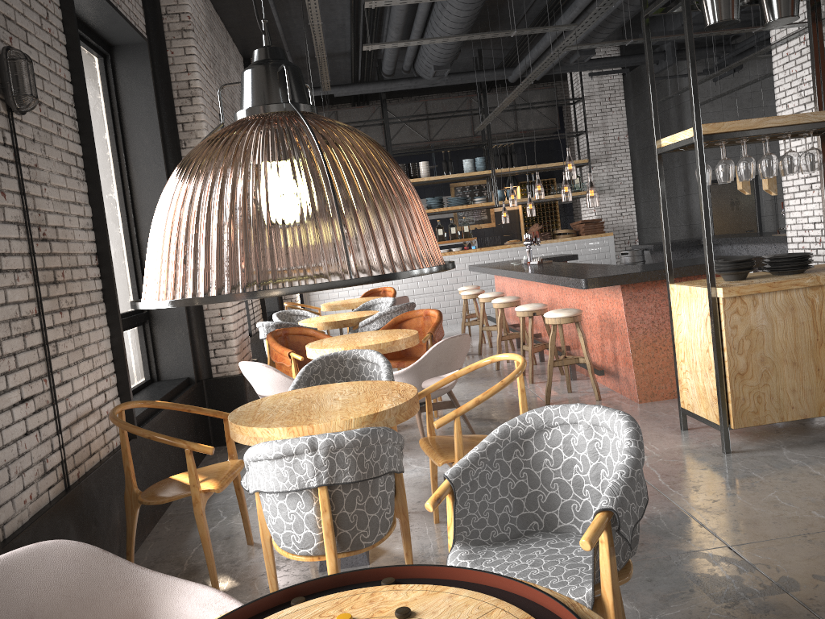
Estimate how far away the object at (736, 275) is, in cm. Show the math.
Endpoints: (716, 272), (752, 269)
Real size ≈ 23.3 cm
Apparent size = sqrt((752 - 716)^2 + (272 - 269)^2) = 36 px
Focal length ≈ 710 px
Depth = focal length * real size / apparent size = 710 * 23.3 / 36 = 459.5 cm
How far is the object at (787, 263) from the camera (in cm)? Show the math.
Endpoints: (762, 263), (812, 264)
Real size ≈ 32.8 cm
Apparent size = sqrt((812 - 762)^2 + (264 - 263)^2) = 50 px
Depth = focal length * real size / apparent size = 710 * 32.8 / 50 = 465.8 cm
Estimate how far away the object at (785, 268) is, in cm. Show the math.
Endpoints: (762, 267), (812, 267)
Real size ≈ 33.0 cm
Apparent size = 812 - 762 = 50 px
Depth = focal length * real size / apparent size = 710 * 33.0 / 50 = 468.6 cm
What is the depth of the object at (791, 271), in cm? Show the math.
Endpoints: (767, 270), (811, 267)
Real size ≈ 29.3 cm
Apparent size = sqrt((811 - 767)^2 + (270 - 267)^2) = 44 px
Depth = focal length * real size / apparent size = 710 * 29.3 / 44 = 472.8 cm
